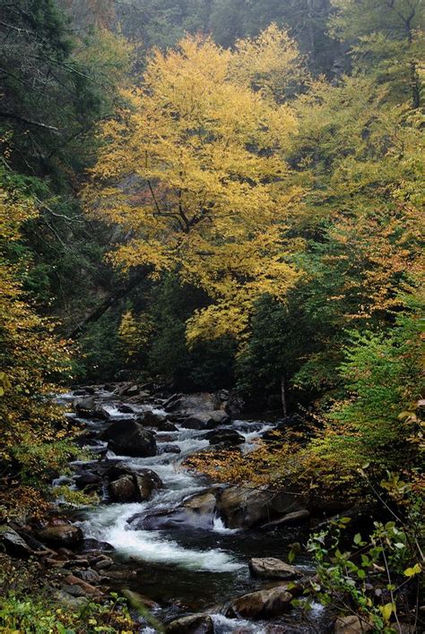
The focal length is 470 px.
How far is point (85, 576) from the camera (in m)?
6.39
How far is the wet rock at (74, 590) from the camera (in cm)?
569.9
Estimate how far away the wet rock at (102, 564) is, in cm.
695.7
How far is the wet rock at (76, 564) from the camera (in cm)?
678.5
